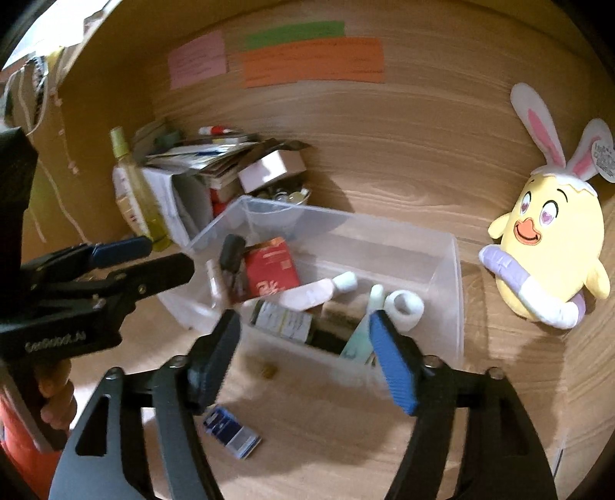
point (432, 102) z-depth:
22 centimeters
lens-to-point (122, 307) distance:
8 centimeters
point (399, 231) camera range:
23 centimeters
depth to point (348, 260):
29 centimeters
spatial distance point (432, 102) to point (399, 231):
18 centimeters
